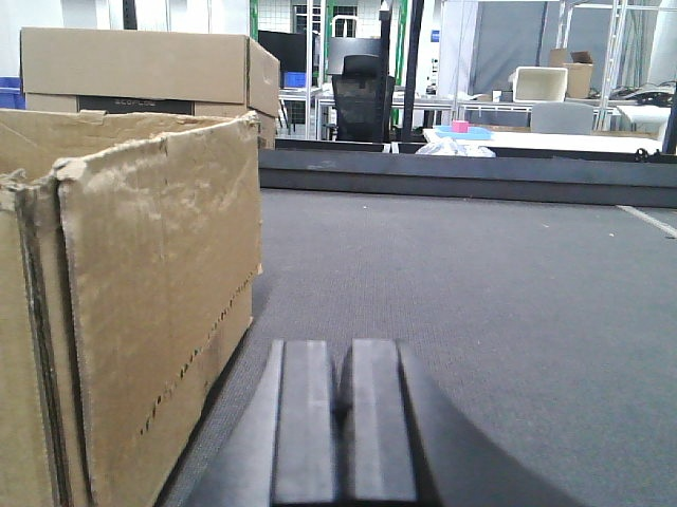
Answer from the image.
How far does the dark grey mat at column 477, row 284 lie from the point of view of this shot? 24.0 inches
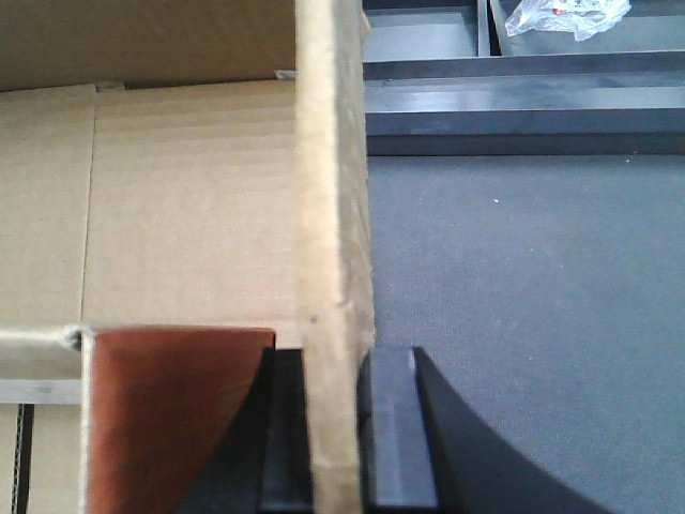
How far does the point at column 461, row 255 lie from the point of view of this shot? 25.9 inches
